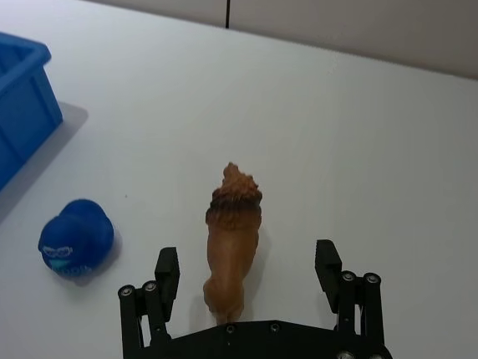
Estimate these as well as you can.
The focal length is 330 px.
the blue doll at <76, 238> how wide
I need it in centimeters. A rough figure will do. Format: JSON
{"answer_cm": 5}
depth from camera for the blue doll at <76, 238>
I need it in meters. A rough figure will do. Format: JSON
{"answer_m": 0.19}
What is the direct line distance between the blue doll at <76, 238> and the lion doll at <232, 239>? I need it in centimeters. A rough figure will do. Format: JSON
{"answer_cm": 9}
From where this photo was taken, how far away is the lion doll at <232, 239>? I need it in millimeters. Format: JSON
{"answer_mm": 182}
